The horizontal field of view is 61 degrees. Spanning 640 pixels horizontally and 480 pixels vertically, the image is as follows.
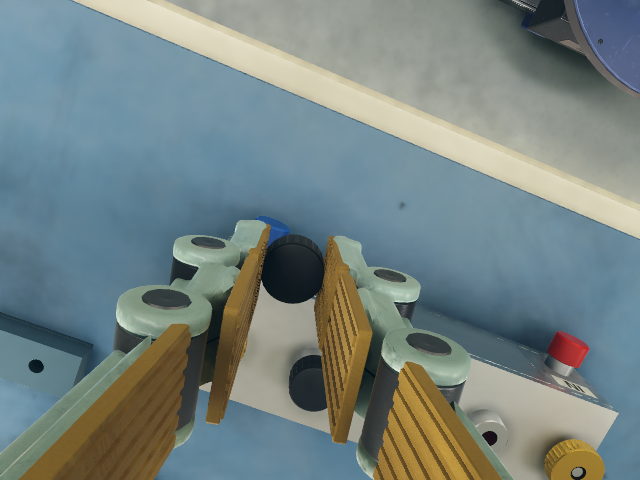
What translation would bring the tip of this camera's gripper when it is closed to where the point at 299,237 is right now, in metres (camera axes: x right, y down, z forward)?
(0.002, -0.018, 0.017)

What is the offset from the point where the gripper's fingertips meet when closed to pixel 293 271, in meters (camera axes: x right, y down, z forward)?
(0.000, -0.005, 0.010)

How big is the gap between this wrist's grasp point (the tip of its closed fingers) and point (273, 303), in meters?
0.090

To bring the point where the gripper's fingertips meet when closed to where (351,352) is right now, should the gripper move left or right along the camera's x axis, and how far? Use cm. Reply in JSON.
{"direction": "right", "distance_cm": 1.8}

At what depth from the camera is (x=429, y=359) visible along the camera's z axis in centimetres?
12.0

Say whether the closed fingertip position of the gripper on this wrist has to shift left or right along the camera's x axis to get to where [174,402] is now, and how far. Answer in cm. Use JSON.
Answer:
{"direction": "left", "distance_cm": 2.1}

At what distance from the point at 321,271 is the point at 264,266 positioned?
22mm

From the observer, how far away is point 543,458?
31.5 cm

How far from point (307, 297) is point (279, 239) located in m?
0.026

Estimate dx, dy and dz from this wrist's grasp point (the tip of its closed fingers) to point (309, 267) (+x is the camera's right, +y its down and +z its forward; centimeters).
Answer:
(0.6, -0.6, 1.0)

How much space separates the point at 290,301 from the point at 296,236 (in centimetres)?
2.6

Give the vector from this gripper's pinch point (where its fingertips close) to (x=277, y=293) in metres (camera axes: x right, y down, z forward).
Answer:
(-0.006, 0.004, 0.013)

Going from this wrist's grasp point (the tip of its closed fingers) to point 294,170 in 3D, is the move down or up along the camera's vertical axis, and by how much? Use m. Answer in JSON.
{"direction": "up", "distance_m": 0.060}

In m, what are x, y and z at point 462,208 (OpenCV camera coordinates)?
(0.090, -0.020, 0.341)

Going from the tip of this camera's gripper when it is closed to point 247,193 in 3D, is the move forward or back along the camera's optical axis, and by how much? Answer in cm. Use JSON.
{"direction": "forward", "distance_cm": 13.6}

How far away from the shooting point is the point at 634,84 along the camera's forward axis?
910mm

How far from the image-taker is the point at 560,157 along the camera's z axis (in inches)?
47.21

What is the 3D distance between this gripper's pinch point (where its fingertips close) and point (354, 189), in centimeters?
14.9

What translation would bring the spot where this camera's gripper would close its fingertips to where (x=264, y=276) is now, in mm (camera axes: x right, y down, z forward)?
(-11, -3, 11)

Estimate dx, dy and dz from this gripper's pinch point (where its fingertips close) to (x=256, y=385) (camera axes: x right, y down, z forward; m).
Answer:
(-0.025, 0.063, 0.099)
